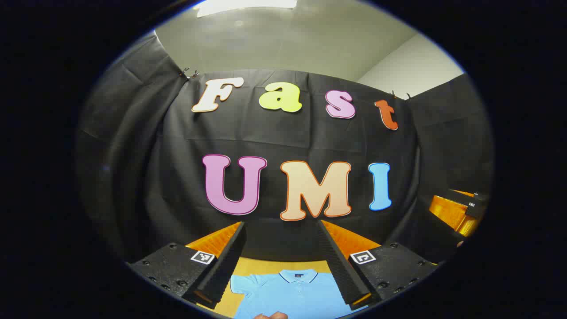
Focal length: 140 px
[INFO] pixel column 262, row 237 depth (from camera): 55.4cm.
[INFO] camera-to-pixel column 202, row 227 distance: 54.6cm.
[INFO] range to pixel column 165, row 162: 56.2cm.
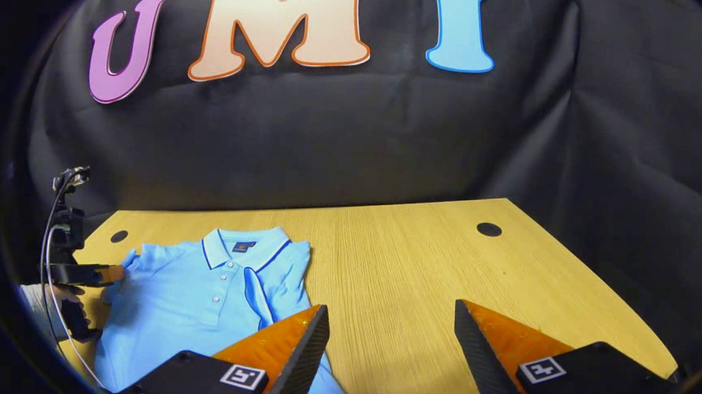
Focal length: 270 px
[INFO] pixel column 230, row 52 depth (from camera): 39.0cm.
[INFO] camera-to-pixel column 230, row 78 distance: 42.0cm.
[INFO] range to pixel column 193, row 257: 39.6cm.
